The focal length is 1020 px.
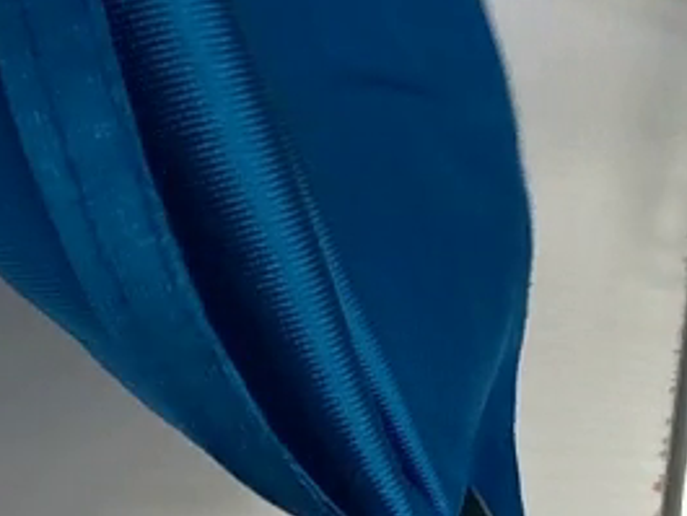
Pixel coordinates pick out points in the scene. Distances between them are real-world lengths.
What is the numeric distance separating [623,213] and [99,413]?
13.9cm

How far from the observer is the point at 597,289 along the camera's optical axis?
259mm

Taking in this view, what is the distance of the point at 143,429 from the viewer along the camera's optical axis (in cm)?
22.1

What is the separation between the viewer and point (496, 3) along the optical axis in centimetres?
25.7

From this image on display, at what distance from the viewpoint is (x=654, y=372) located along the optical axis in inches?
10.30

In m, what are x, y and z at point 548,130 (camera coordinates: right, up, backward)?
(0.052, 0.032, -0.258)

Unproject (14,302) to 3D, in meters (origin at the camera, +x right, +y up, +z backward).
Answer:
(-0.067, -0.010, -0.216)

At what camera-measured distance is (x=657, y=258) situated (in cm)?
26.5

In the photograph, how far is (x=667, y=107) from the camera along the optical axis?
27.0 cm

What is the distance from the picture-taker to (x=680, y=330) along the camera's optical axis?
0.265m

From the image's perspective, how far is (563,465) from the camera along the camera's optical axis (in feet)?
0.824

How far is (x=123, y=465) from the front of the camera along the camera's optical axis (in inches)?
8.64

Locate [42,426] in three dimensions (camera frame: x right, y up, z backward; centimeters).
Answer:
(-6.2, -3.5, -21.6)
